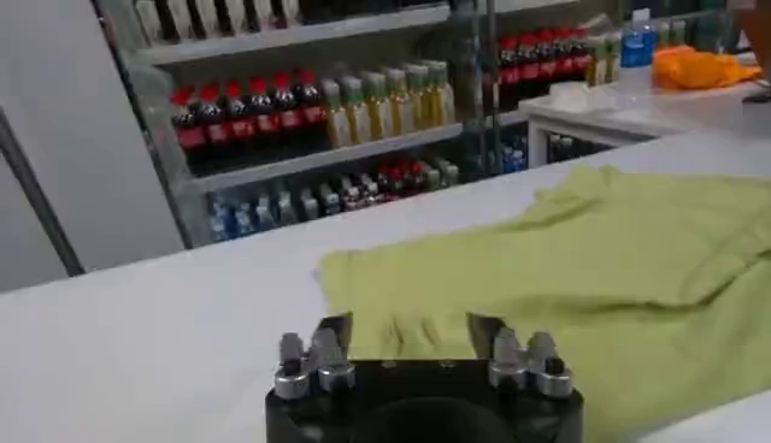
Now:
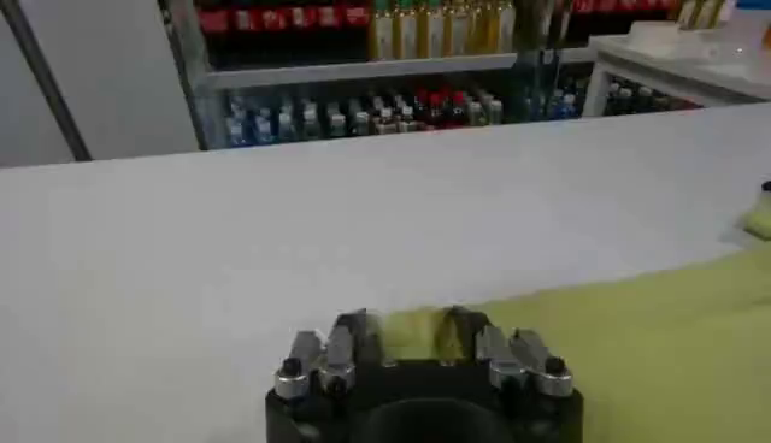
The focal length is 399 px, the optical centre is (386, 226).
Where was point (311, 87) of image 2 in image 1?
[285, 179]
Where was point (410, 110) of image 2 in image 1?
[375, 185]
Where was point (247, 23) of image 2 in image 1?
[220, 134]
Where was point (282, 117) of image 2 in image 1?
[259, 209]
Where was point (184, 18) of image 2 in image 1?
[165, 139]
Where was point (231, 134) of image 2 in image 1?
[215, 231]
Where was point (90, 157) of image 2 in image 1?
[85, 271]
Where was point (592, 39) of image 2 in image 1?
[520, 103]
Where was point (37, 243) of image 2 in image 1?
[44, 348]
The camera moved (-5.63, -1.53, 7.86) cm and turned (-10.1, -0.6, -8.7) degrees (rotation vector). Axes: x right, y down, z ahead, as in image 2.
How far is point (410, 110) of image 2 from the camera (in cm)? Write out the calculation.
Same point in image 1: (375, 185)
Lens distortion: small
With the camera's turn undone = (375, 185) rotated by (10.1, 0.6, 8.7) degrees = (391, 111)
Parallax in x = 391 − 410 = -19 px
Pixels from centre = 391 − 386 = 5 px
Depth = (focal length × move right − pixels from centre × move ahead) / parallax = (399 × (-5.63) − 5 × 7.86) / (-19) = (-2246.37 − 39.3) / (-19) = -2285.67 / (-19) = 120.3 cm
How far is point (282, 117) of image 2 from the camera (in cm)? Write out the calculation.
Same point in image 1: (259, 209)
Lens distortion: small
With the camera's turn undone = (259, 209) rotated by (10.1, 0.6, 8.7) degrees = (270, 118)
Parallax in x = 270 − 282 = -12 px
Pixels from centre = 270 − 386 = -116 px
Depth = (focal length × move right − pixels from centre × move ahead) / parallax = (399 × (-5.63) − (-116) × 7.86) / (-12) = (-2246.37 − (-911.76)) / (-12) = -1334.61 / (-12) = 111.2 cm
